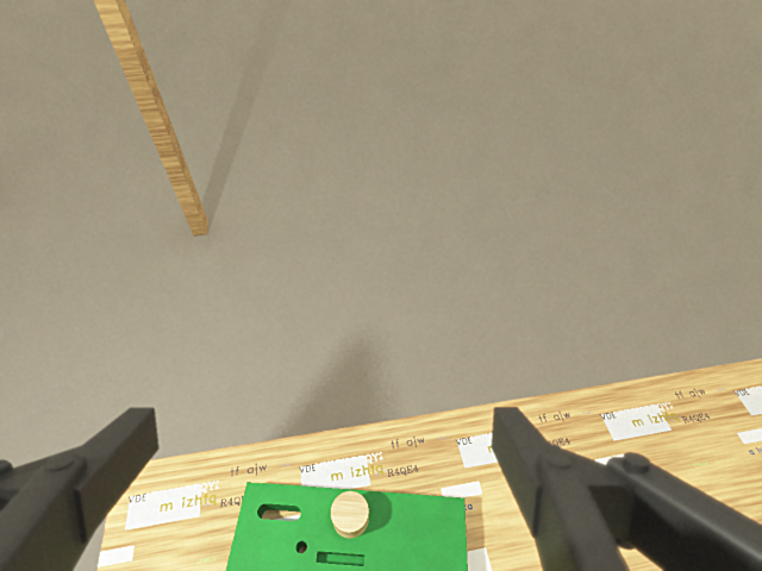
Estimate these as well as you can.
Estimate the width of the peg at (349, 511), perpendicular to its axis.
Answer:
3.4 cm.
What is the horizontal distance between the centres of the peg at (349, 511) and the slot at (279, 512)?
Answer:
6.9 cm.
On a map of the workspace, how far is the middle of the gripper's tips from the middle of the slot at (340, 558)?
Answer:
3.3 cm.
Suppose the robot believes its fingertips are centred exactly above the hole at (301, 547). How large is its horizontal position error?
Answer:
6.6 cm.
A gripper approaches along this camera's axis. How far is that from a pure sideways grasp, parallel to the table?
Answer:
51°.
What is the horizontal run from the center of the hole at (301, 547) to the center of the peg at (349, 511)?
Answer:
5.1 cm.
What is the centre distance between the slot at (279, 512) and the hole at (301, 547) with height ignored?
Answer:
3.8 cm.
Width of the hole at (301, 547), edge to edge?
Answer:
1.0 cm.
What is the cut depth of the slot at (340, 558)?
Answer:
1.1 cm.
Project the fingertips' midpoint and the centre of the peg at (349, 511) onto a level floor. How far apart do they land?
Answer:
6.2 cm.
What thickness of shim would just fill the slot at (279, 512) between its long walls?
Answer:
1.4 cm.
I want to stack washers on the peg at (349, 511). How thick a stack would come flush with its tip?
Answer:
2.7 cm.
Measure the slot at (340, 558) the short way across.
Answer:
0.9 cm.
